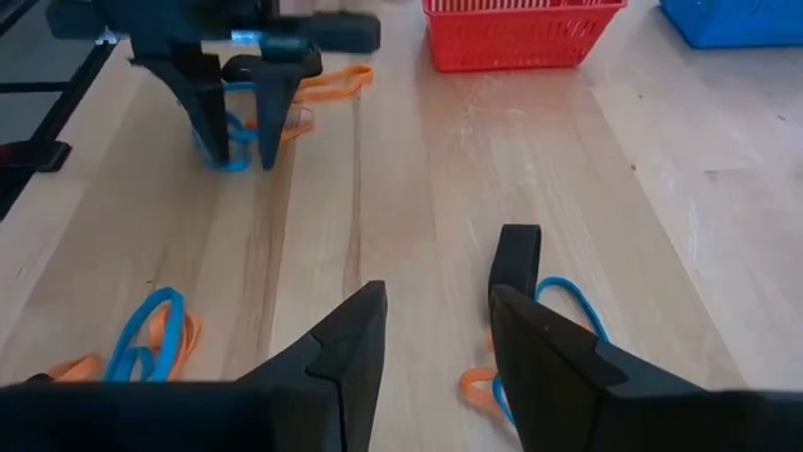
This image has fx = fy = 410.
Q: What's the straight-line gap from fingertip to the blue basket near (715, 23)? Report lengths in mm. Roughly is fine. Just the number.
A: 394
Q: Along the gripper's forward direction, how far do the fingertips have left to the red basket near (489, 33)? Report lengths in mm. Roughly is fine. Just the number.
A: 251
Q: Relative to the hand, does the red basket near (489, 33) fall on the left or right?
A: right
